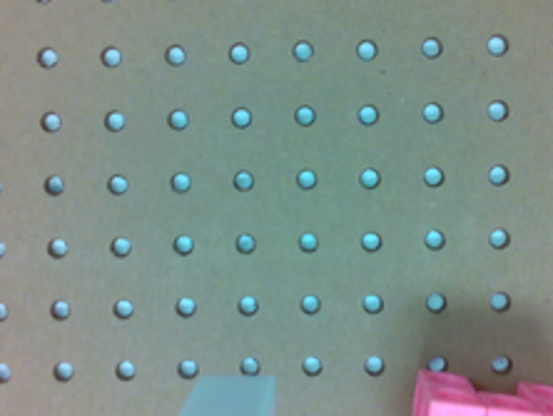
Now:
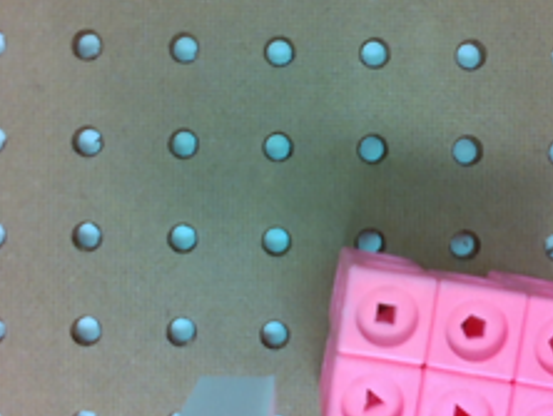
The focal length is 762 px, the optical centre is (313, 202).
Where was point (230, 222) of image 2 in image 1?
[343, 355]
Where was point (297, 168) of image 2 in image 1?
[386, 317]
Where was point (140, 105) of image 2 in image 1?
[282, 281]
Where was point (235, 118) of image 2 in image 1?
[344, 286]
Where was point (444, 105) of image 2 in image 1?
[483, 272]
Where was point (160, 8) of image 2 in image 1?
[293, 217]
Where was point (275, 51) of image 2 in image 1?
[368, 239]
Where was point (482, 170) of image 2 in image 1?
[511, 315]
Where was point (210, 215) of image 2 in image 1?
[330, 351]
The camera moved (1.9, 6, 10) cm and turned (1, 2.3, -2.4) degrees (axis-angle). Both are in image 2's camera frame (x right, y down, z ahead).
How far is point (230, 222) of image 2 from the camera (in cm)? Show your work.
Match in image 1: (343, 355)
Lens distortion: small
Corrected for the turn = (343, 355) rotated by (-1, -2.3, 2.4) degrees = (306, 369)
Parallax in y = 369 − 222 = 147 px
Pixels from centre = 369 − 202 = 167 px
Depth = (focal length × move down − pixels from centre × move ahead) / parallax = (762 × 6 − 167 × 10) / 147 = (4572 − 1670) / 147 = 2902 / 147 = 19.7 cm
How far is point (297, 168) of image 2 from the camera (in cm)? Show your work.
Match in image 1: (386, 317)
Lens distortion: small
Corrected for the turn = (386, 317) rotated by (-1, -2.3, 2.4) degrees = (350, 333)
Parallax in y = 333 − 168 = 165 px
Pixels from centre = 333 − 202 = 131 px
Depth = (focal length × move down − pixels from centre × move ahead) / parallax = (762 × 6 − 131 × 10) / 165 = (4572 − 1310) / 165 = 3262 / 165 = 19.8 cm
